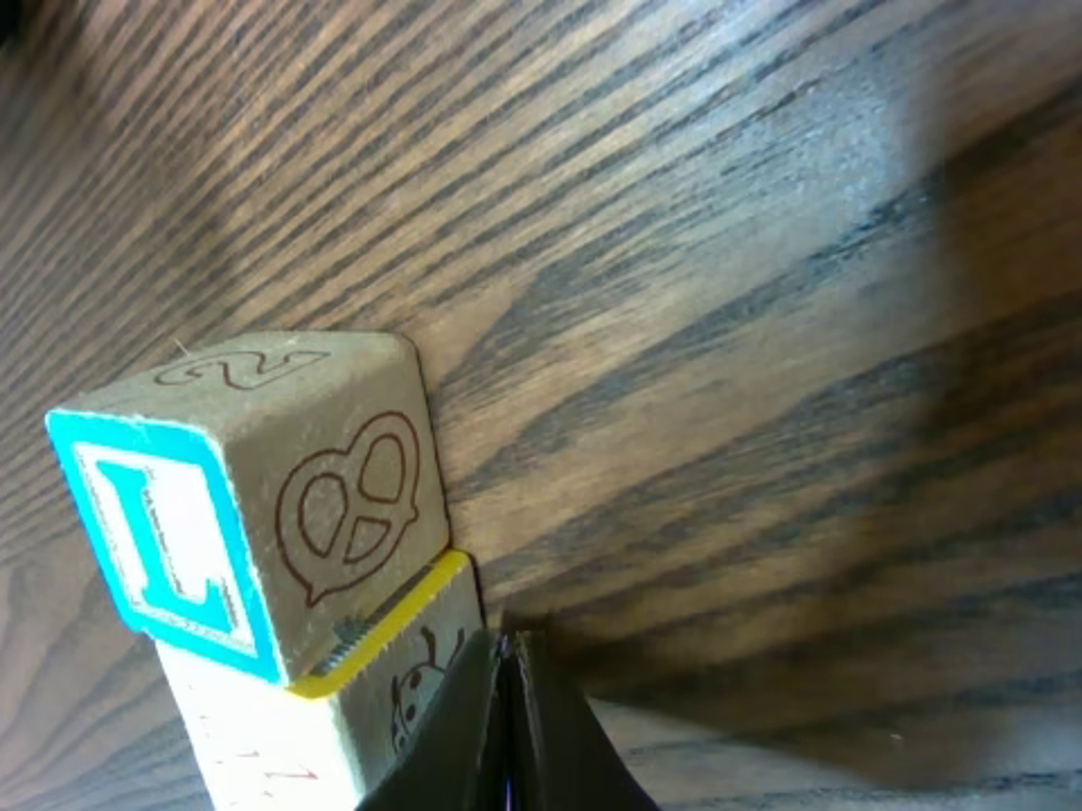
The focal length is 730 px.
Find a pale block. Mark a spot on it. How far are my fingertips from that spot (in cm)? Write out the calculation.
Where the fingertips would meet: pixel (503, 670), depth ≈ 9.5 cm
Pale block: pixel (249, 458), depth ≈ 6.8 cm
Forward = object depth - fingertip depth = 6.8 - 9.5 = -2.7 cm
Right of the fingertips ≈ -2.4 cm
Down from the fingertips ≈ -3.0 cm
Distance = √(forward² + right² + down²) = √((-2.7)² + (-2.4)² + (-3.0)²) = 4.7 cm
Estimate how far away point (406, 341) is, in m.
0.089
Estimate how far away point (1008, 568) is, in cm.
6.4
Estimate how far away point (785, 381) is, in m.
0.068
